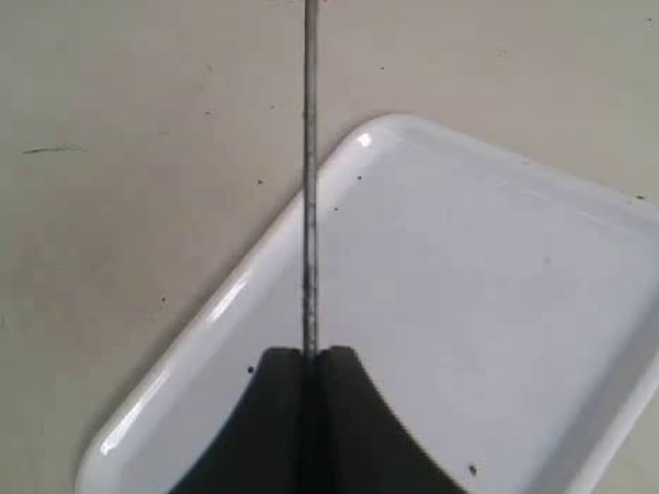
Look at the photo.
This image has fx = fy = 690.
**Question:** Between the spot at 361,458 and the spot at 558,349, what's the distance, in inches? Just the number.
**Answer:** 8.9

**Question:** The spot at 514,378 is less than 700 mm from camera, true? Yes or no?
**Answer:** Yes

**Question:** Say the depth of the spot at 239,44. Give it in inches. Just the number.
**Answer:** 19.1

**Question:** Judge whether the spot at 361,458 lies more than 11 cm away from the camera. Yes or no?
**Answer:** No

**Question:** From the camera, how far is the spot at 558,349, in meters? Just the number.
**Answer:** 0.290

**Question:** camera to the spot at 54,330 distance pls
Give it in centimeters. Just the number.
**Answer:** 41.3

